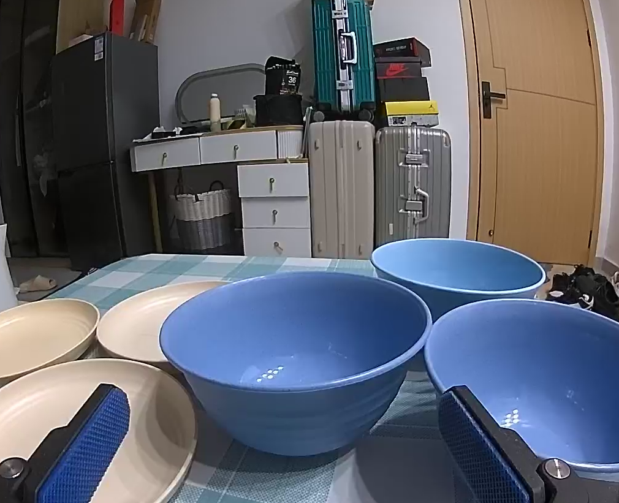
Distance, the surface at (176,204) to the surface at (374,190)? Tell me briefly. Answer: Estimated: 1.16 metres.
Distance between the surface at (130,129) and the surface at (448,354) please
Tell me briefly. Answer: About 2.48 metres apart.
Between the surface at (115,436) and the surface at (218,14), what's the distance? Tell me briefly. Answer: My estimate is 2.81 metres.
